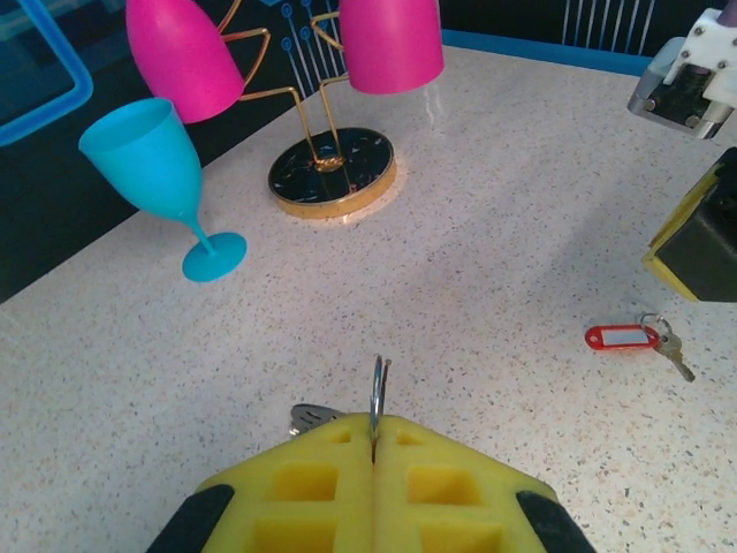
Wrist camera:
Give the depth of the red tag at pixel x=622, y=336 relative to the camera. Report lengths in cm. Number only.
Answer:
33.6
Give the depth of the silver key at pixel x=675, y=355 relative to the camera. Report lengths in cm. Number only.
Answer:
31.9
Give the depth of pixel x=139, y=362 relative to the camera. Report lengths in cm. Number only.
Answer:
42.0
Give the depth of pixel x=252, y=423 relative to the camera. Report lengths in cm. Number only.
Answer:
35.4
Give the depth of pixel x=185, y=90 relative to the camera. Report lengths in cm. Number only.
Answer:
39.2
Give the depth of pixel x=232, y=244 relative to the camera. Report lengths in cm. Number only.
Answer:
50.1
